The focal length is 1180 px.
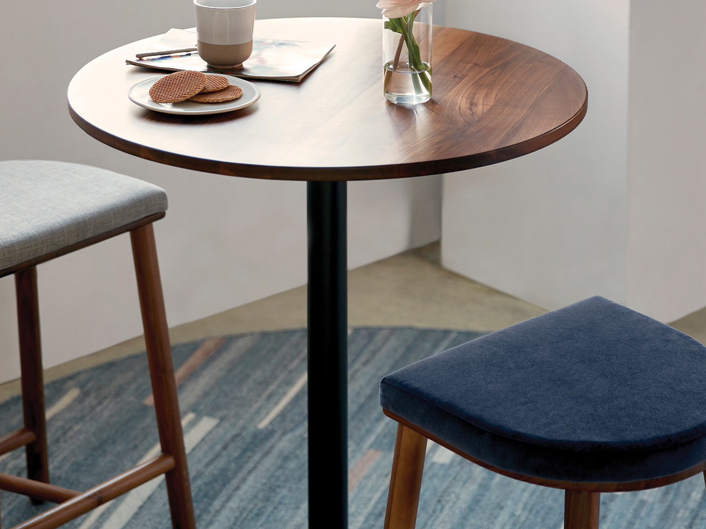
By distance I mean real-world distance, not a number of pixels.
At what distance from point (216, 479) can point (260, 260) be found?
0.88 m

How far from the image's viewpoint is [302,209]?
319cm

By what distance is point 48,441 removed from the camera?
2520mm

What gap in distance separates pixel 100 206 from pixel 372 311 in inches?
53.1

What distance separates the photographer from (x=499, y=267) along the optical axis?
3.27m

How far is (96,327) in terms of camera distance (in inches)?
112

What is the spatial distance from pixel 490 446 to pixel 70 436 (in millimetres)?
1415

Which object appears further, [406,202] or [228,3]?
[406,202]

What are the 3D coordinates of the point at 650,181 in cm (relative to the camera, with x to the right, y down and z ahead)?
(73, -20, 293)

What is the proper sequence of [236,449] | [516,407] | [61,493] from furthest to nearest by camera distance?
[236,449], [61,493], [516,407]

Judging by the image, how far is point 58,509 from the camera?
1.94m

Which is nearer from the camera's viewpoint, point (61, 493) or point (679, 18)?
point (61, 493)

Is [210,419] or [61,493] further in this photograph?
[210,419]

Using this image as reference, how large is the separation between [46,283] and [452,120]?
1454 millimetres

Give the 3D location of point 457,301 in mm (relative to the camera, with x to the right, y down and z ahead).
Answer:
(281, 99, 3193)

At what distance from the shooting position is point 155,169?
2.85m

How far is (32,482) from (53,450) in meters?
0.35

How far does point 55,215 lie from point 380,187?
1641 millimetres

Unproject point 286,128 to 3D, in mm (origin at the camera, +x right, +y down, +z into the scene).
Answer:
(-88, -180, 1550)

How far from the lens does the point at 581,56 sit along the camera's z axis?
2.91 metres

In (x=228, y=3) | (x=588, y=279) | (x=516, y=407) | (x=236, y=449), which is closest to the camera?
(x=516, y=407)

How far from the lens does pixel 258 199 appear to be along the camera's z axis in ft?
10.1

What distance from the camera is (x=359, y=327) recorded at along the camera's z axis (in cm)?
302
